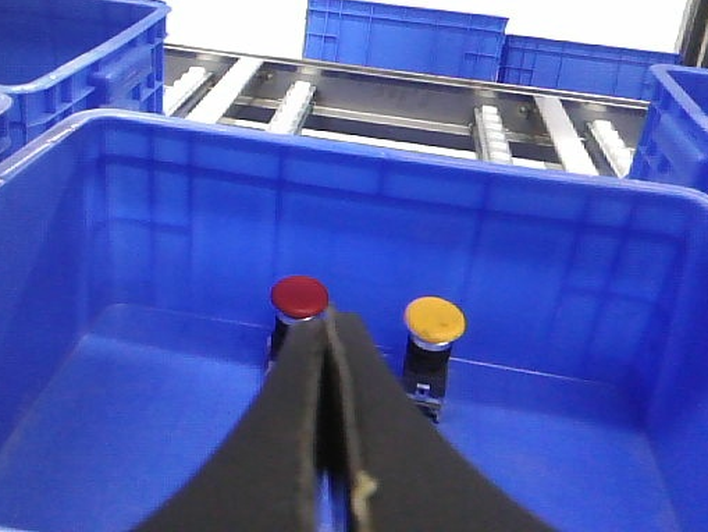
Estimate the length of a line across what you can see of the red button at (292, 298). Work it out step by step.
Physical size: about 3.6 cm
Opposite edges: (271, 298), (328, 298)
Size in pixels = 328 - 271 = 57 px
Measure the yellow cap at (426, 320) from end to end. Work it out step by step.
Physical size: about 3.7 cm
Opposite edges: (405, 320), (465, 320)
Size in pixels = 465 - 405 = 60 px
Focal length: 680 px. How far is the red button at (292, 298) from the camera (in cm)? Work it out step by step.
Depth = focal length * physical size / size in pixels = 680 * 3.6 / 57 = 42.9 cm
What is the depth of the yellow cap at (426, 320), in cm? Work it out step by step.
Depth = focal length * physical size / size in pixels = 680 * 3.7 / 60 = 41.9 cm
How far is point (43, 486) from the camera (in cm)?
37.8
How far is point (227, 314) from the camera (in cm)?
51.2
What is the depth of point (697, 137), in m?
0.547
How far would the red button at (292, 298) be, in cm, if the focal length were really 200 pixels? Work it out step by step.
Depth = focal length * physical size / size in pixels = 200 * 3.6 / 57 = 12.6 cm
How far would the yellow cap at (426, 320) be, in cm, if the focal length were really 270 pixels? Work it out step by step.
Depth = focal length * physical size / size in pixels = 270 * 3.7 / 60 = 16.6 cm
